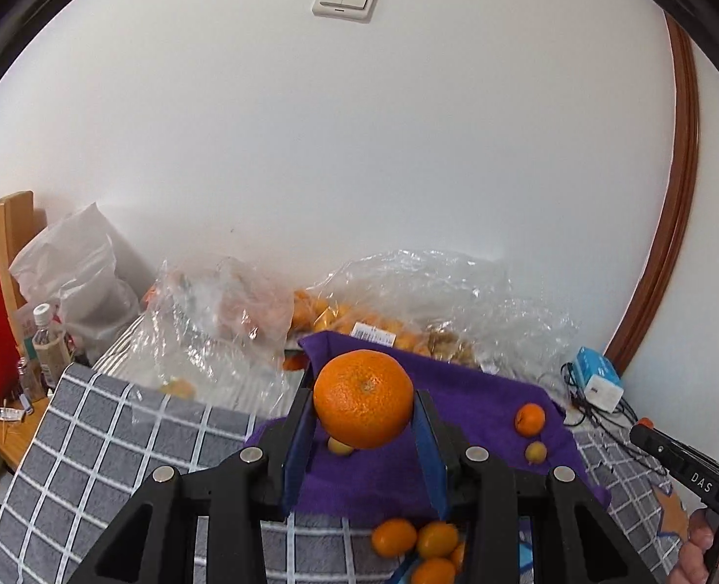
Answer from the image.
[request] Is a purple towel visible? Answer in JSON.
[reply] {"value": true}
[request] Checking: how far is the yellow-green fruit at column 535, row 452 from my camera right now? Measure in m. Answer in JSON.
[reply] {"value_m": 0.260}
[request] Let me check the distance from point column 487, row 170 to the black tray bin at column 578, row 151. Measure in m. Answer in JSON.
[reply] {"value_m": null}
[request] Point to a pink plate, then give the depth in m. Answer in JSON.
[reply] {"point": null, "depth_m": null}
